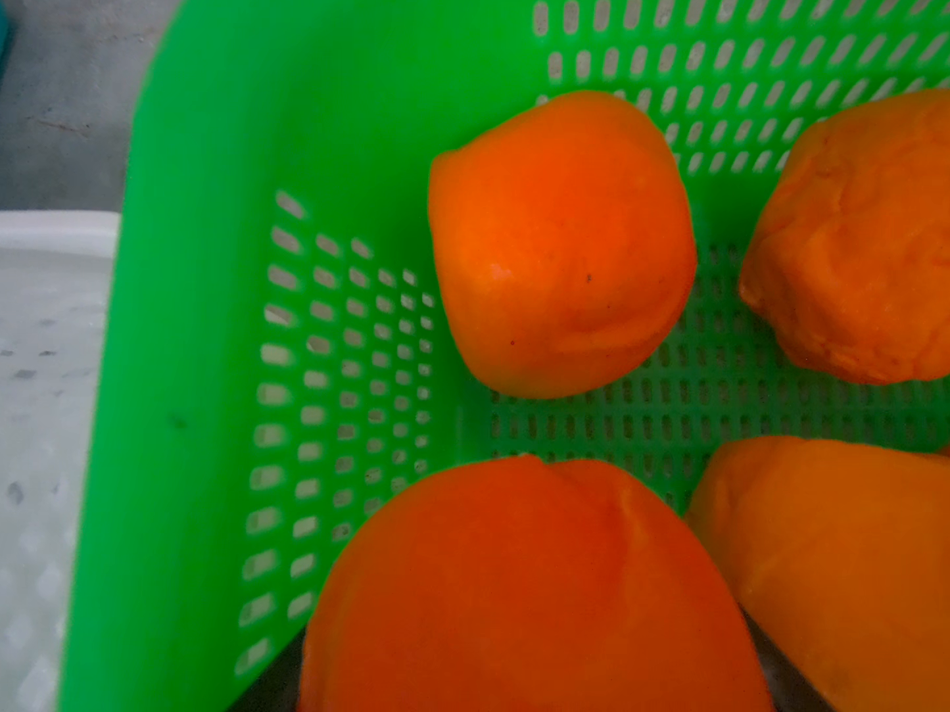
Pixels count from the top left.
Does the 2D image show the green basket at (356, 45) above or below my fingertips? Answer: Above
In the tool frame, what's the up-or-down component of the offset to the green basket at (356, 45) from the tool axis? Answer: 3.9 in up
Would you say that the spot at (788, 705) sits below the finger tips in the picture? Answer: Yes
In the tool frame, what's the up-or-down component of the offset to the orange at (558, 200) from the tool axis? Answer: 2.8 in up
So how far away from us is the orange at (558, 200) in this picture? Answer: Approximately 3.8 in
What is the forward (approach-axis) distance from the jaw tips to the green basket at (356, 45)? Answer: Approximately 1.8 in
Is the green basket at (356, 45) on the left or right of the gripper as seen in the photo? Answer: Left
